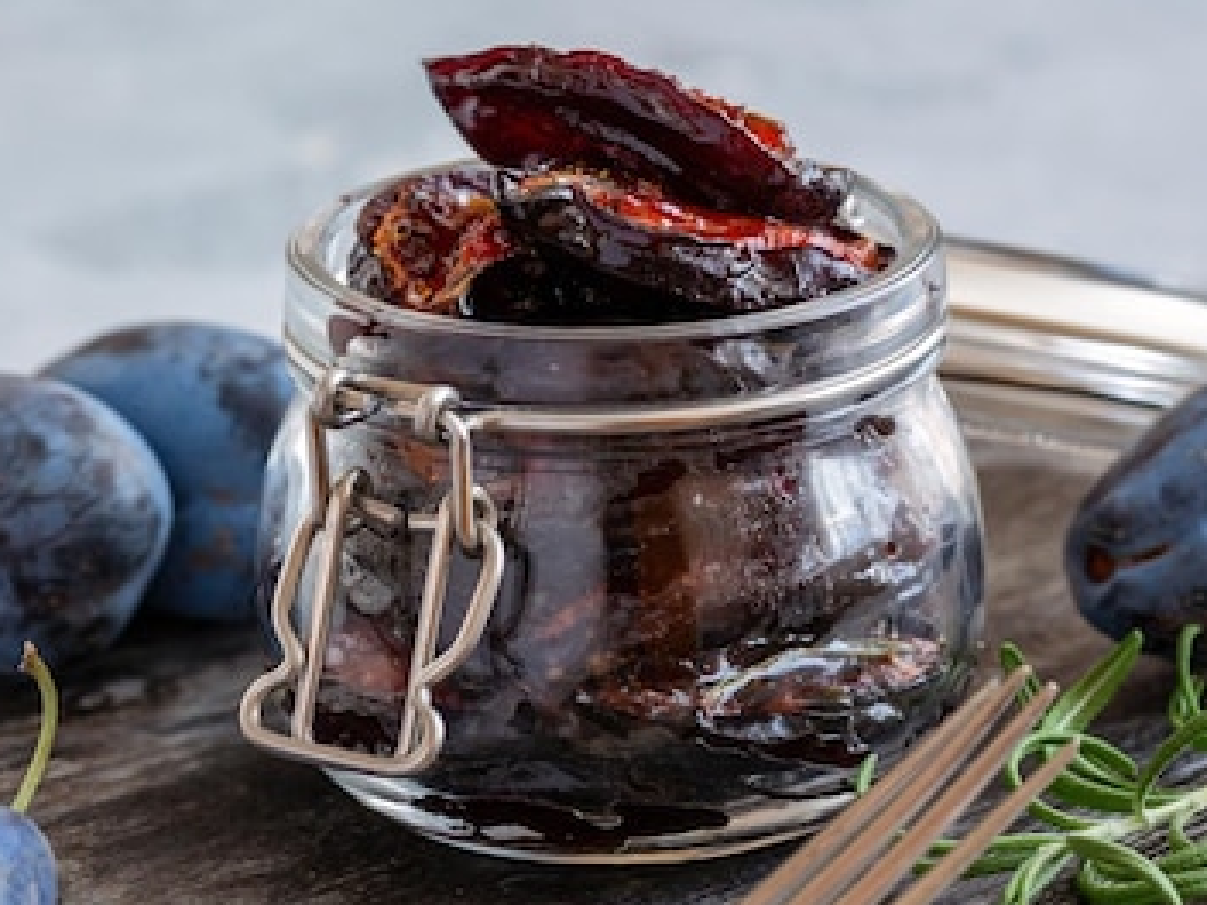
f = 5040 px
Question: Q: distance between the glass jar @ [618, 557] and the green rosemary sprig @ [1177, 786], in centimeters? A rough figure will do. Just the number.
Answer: 9

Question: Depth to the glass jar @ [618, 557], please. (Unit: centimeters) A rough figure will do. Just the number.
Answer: 54

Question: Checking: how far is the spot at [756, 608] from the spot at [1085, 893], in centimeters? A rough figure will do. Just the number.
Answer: 5

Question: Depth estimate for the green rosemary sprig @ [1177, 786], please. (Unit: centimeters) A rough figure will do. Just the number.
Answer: 59

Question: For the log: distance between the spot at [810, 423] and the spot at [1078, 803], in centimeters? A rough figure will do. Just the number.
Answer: 6

